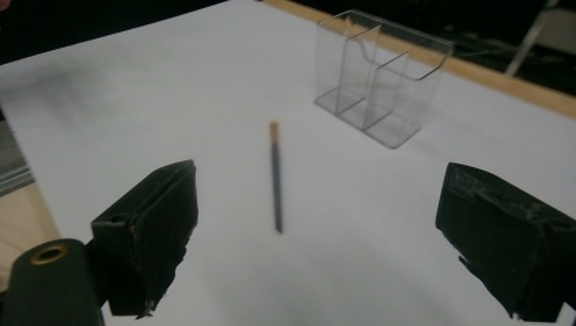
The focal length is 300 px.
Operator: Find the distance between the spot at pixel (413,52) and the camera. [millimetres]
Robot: 307 mm from the camera.
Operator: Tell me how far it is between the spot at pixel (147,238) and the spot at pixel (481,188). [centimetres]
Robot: I get 8.2 cm.
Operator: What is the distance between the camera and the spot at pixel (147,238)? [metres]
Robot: The camera is 0.066 m from the spot at pixel (147,238).
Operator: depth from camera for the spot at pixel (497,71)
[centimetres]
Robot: Around 164.9 cm.
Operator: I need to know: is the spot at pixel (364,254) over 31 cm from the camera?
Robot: No.
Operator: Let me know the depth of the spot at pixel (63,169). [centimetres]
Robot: I'd say 31.0 cm.
